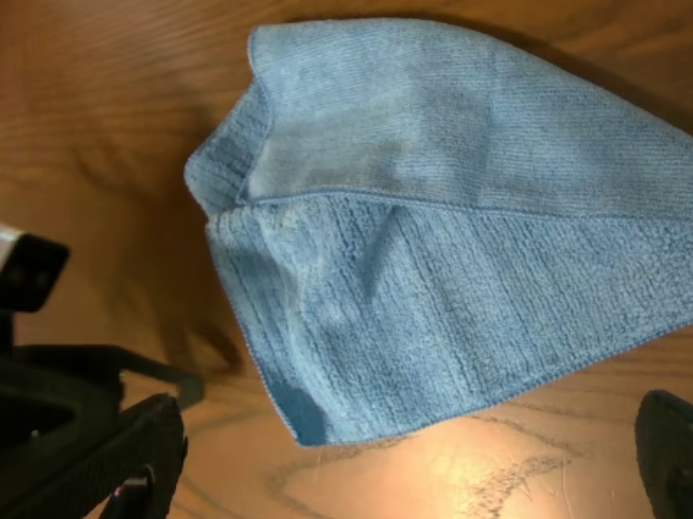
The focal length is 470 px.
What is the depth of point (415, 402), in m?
0.246
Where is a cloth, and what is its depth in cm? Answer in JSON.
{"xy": [475, 228], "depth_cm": 23.1}
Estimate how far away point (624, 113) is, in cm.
18.6
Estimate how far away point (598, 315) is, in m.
0.206
